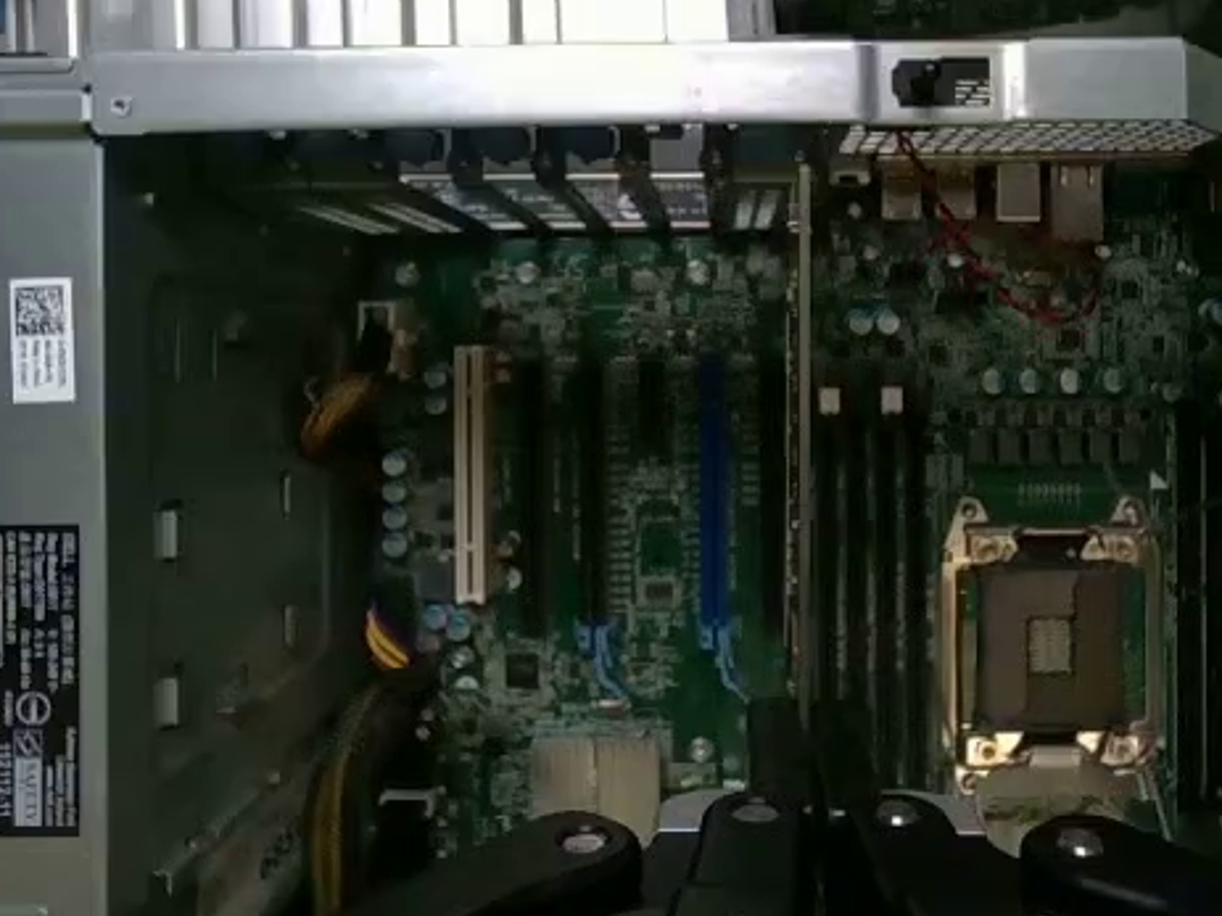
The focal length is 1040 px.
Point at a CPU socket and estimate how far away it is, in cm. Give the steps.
Pixel: (1049, 608)
Edges: (1051, 529), (1051, 766)
Span in pixels = 766 - 529 = 237 px
Real span ≈ 8.2 cm
Distance = focal length · real span / span in pixels = 1040 · 8.2 / 237 = 36.0 cm
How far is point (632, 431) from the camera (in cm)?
36.3
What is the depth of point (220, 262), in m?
0.265
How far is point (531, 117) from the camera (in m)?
0.213
